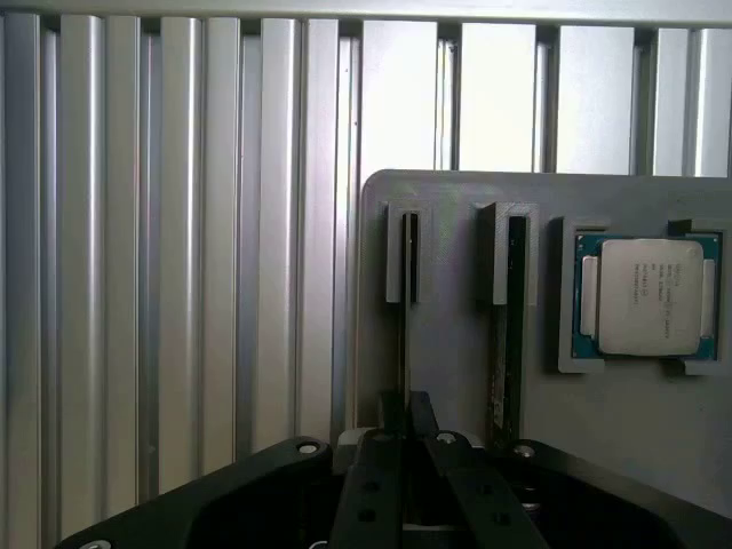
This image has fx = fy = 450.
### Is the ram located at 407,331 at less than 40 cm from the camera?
Yes

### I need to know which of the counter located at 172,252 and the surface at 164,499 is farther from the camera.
The counter located at 172,252

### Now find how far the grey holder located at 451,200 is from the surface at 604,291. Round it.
Roughly 6 cm

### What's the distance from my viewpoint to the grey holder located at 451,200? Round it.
Roughly 17 cm

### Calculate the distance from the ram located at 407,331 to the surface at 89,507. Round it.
Roughly 15 cm

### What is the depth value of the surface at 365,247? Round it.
Roughly 18 cm

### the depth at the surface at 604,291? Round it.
Roughly 16 cm

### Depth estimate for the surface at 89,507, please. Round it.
Roughly 18 cm

